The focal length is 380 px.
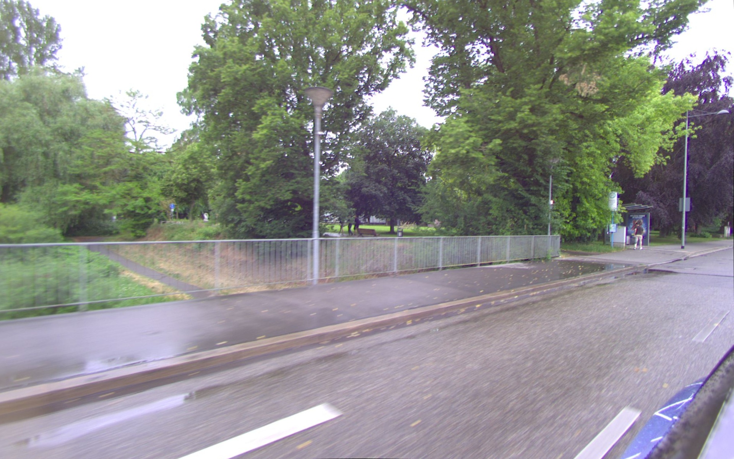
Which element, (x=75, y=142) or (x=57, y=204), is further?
(x=75, y=142)

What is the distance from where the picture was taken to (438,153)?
1555 cm

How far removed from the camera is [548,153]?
689 inches

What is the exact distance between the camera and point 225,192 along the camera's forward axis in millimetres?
29763

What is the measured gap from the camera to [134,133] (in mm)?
42624

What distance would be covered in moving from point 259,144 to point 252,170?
1.88m

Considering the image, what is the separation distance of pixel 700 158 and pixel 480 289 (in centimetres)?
3430

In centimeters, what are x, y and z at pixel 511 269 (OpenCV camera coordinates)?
(468, 134, 1192)

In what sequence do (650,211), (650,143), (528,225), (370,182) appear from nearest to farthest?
(528,225)
(650,143)
(650,211)
(370,182)

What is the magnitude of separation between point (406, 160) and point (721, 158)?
2632 centimetres

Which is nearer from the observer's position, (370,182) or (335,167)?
(335,167)

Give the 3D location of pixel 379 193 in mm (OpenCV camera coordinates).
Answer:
(1567, -2723, 34096)

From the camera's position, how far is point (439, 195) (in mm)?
19444

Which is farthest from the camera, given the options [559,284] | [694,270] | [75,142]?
[75,142]

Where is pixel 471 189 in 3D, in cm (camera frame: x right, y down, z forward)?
(579, -181, 2005)

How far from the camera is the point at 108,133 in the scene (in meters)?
42.4

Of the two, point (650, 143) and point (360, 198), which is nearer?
point (650, 143)

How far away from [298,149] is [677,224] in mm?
38279

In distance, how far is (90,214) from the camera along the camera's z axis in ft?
183

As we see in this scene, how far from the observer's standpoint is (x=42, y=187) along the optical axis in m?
38.2

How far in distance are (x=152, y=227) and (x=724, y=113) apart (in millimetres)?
54872

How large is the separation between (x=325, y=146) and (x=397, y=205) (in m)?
11.9

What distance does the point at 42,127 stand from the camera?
3862 cm
